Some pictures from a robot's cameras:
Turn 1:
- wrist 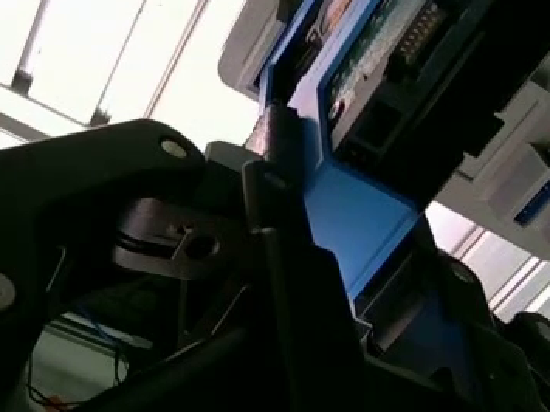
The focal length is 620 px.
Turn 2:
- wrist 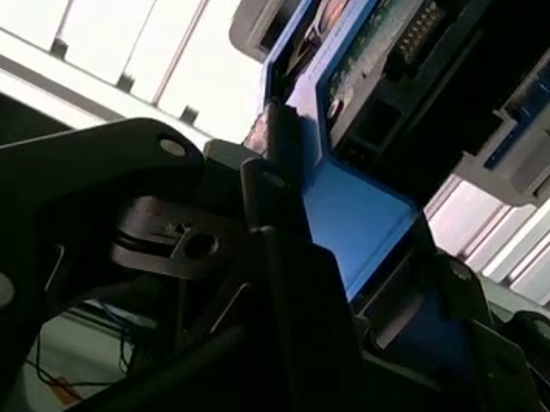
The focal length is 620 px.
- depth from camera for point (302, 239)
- 0.096 m
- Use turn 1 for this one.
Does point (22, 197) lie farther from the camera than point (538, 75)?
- no
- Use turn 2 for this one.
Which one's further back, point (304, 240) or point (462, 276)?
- point (462, 276)
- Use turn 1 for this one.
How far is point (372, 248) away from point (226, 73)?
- 0.170 m
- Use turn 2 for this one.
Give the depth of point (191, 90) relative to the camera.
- 0.352 m
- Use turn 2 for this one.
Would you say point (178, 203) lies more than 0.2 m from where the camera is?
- no
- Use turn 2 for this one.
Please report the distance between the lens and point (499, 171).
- 0.359 m
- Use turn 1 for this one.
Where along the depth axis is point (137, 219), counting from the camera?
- 0.104 m
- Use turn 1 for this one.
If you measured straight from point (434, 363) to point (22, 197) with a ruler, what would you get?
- 0.069 m
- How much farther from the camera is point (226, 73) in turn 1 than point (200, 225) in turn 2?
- 0.172 m
